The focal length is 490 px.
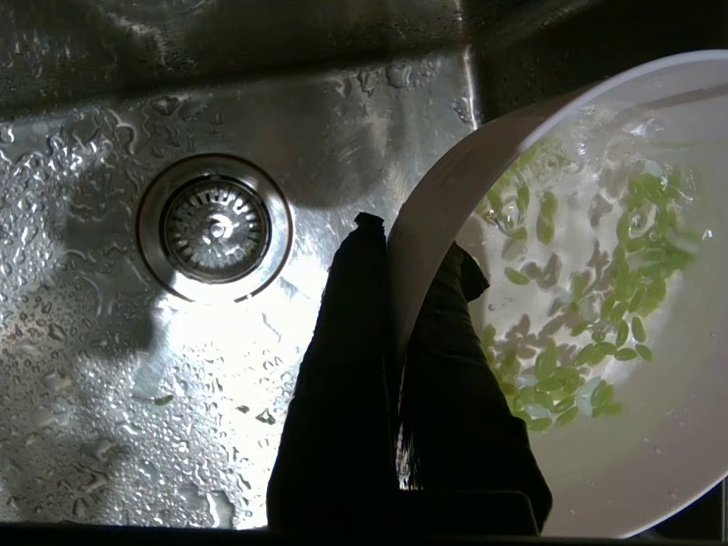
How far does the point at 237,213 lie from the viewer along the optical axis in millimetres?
378

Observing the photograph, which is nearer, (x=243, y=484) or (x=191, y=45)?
(x=191, y=45)

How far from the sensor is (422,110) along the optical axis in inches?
15.76

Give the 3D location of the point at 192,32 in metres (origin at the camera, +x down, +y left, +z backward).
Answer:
(-0.148, 0.107, -0.301)

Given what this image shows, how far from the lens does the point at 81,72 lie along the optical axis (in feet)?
0.96

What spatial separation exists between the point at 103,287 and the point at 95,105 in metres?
0.13

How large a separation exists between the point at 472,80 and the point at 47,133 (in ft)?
1.02

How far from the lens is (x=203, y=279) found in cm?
37.8

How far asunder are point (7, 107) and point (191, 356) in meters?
0.21

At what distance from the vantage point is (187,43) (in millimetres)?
298

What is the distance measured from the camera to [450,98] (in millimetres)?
404

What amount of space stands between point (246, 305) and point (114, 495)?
190mm

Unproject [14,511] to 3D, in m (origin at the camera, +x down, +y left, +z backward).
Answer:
(0.186, 0.272, -0.365)

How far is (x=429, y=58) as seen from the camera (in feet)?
1.28

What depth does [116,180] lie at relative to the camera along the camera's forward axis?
34.0 cm

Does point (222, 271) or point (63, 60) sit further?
point (222, 271)

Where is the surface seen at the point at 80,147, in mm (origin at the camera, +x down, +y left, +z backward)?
(-85, 194, -327)

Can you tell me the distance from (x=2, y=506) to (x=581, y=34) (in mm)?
522

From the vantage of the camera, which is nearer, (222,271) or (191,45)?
(191,45)

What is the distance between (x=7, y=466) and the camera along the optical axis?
0.36m

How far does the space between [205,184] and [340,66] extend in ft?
0.44
